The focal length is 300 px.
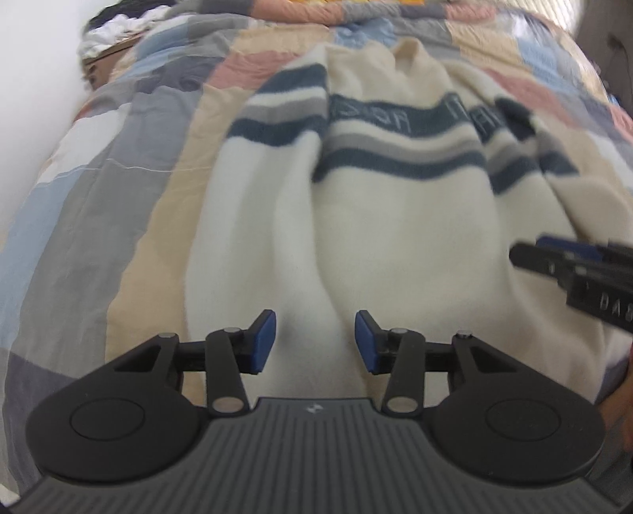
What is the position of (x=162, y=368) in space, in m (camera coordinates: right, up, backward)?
(-0.044, -0.034, -0.071)

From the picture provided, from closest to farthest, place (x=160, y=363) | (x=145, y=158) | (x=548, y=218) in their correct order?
1. (x=160, y=363)
2. (x=548, y=218)
3. (x=145, y=158)

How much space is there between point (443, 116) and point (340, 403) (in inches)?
16.24

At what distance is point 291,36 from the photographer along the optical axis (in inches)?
23.81

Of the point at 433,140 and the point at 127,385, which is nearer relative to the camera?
the point at 127,385

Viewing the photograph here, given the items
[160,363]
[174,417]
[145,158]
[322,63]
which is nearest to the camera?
[174,417]

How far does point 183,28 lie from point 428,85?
0.663 m

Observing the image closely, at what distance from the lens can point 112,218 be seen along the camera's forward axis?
29.0 centimetres

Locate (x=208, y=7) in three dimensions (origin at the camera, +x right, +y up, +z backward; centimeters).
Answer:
(-31.0, 68.2, -58.8)

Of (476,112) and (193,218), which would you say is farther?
(476,112)

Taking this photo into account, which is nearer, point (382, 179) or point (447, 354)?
point (447, 354)

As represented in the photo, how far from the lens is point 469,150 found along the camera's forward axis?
0.299m

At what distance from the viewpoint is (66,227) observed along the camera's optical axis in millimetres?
292

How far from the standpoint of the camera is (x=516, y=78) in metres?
0.536

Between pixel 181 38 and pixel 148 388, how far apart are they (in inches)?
34.33

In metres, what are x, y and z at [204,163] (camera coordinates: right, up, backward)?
(-0.148, 0.109, -0.357)

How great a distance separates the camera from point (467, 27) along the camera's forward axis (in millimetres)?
585

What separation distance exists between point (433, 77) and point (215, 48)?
19.83 inches

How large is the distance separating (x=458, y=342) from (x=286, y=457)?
0.235 ft

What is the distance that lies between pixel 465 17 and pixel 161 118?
0.932 meters

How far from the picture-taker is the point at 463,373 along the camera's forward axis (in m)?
0.070

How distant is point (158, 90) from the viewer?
437 millimetres

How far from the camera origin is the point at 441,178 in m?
0.278
